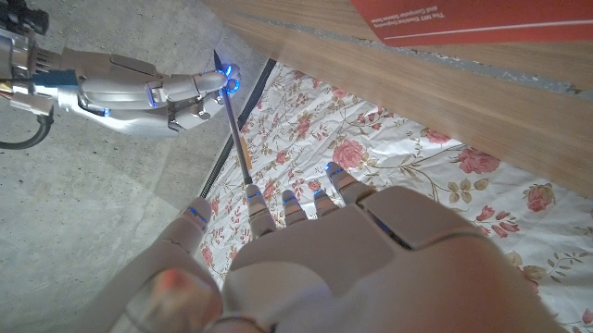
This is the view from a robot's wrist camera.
Is the spot at (217, 131) more than 200 cm from where the picture was taken?
A. Yes
B. No
Answer:
B. No
Find the depth of the notebook seen at (482, 18).
A. 7.7 cm
B. 34.2 cm
C. 20.8 cm
D. 12.6 cm
Answer:
D. 12.6 cm
Depth of the spot at (230, 235) from the viewer?
A. 43.2 cm
B. 83.6 cm
Answer:
B. 83.6 cm
How far apart are the spot at (333, 45) and the notebook seen at (482, 18) in real space, point to point?
A. 29.2 cm
B. 134.5 cm
C. 80.9 cm
D. 48.6 cm
Answer:
A. 29.2 cm
How much is the distance from the spot at (275, 102) to the spot at (217, 131)?
A. 23.8 cm
B. 33.6 cm
Answer:
B. 33.6 cm
How far back from the lens is the spot at (275, 102)?
A. 81.2 cm
B. 146.4 cm
Answer:
A. 81.2 cm
the camera and the spot at (333, 45) more than 60 cm apart?
A. No
B. Yes
Answer:
A. No
What's the depth of the spot at (447, 108) in this frame?
A. 18.1 cm
B. 33.8 cm
Answer:
B. 33.8 cm
